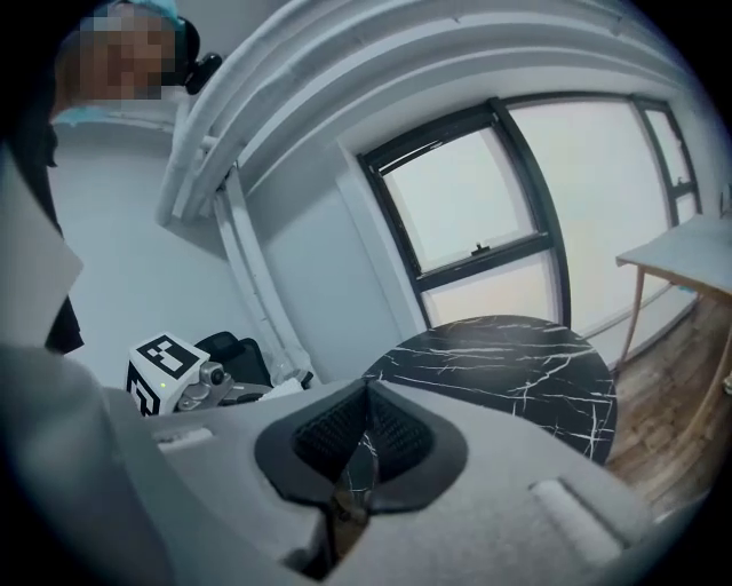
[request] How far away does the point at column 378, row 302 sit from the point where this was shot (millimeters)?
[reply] 881 mm
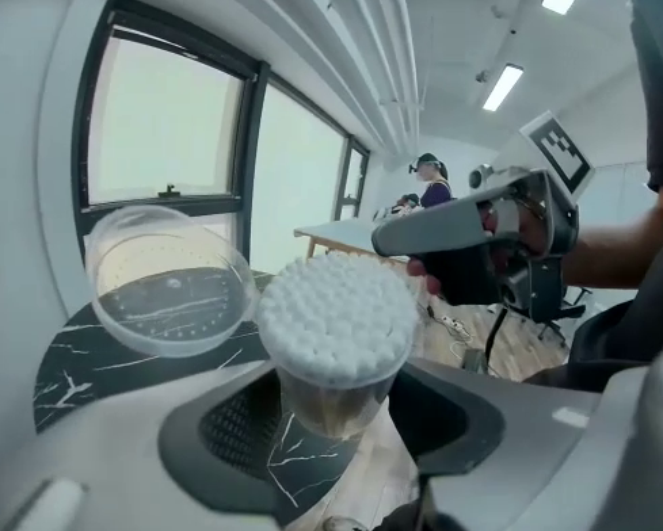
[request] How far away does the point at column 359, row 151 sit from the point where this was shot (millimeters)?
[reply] 2804 mm
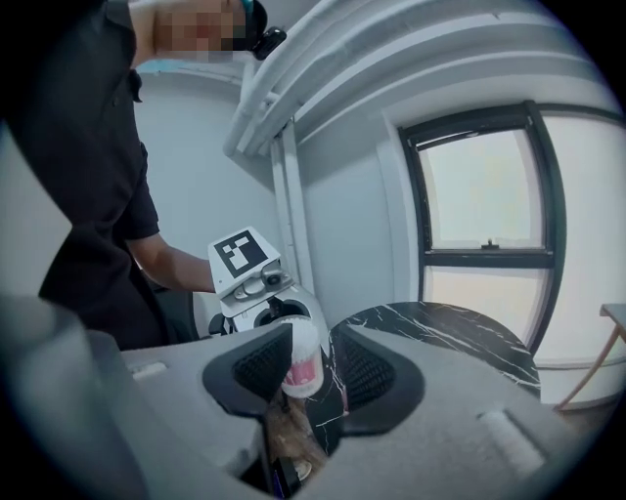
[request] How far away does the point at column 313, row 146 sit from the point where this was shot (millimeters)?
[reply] 1022 mm
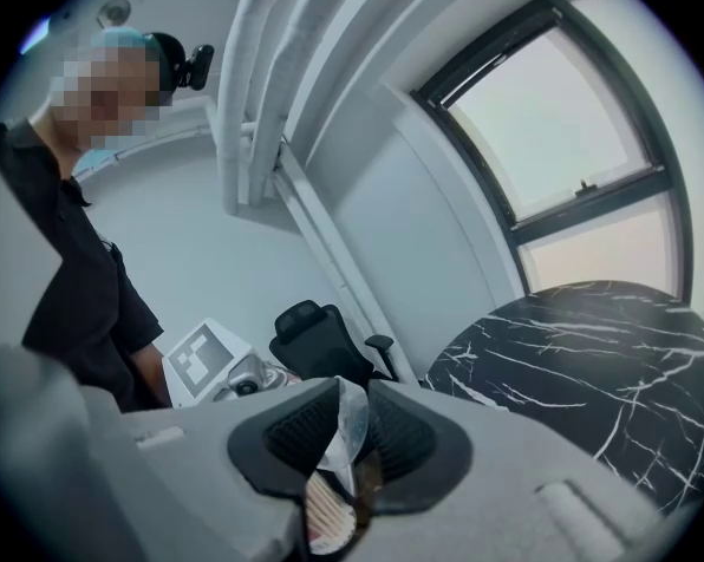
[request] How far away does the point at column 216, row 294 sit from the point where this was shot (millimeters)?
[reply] 1013 mm
